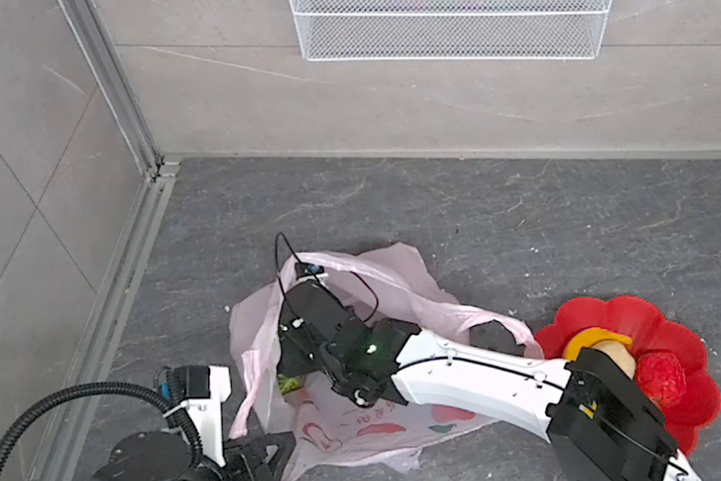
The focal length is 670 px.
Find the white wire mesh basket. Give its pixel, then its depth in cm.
(540, 4), 90.6 cm
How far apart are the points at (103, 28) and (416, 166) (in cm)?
55.5
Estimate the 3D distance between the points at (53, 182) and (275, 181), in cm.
35.2
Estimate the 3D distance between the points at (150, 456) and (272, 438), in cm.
17.5
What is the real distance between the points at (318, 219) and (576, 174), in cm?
46.8
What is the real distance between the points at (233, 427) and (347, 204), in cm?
58.0
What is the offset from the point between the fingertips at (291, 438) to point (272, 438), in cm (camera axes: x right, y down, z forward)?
-1.1, -1.0, -2.9
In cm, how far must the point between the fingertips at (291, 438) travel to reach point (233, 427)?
7.2
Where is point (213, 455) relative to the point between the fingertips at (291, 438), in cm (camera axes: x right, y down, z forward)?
-4.5, -1.8, -10.0
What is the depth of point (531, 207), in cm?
116.0
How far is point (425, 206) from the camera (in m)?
1.160
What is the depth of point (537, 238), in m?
1.119
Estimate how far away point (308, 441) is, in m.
0.744
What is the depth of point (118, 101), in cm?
112.8
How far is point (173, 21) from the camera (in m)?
1.052
